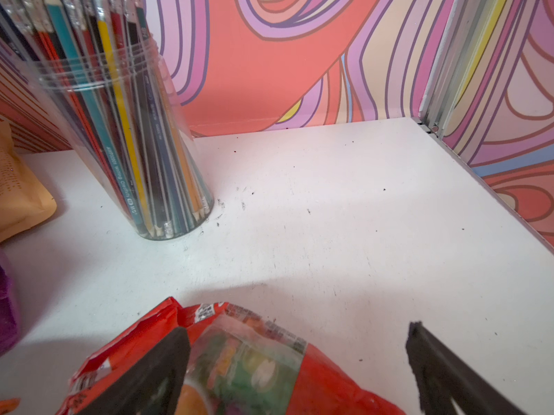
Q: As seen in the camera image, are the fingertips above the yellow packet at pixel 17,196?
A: no
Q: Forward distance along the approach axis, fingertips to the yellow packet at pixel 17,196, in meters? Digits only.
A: 0.183
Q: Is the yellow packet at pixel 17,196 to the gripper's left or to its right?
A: left
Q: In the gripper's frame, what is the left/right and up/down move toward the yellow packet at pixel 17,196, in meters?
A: left by 0.312; down by 0.021
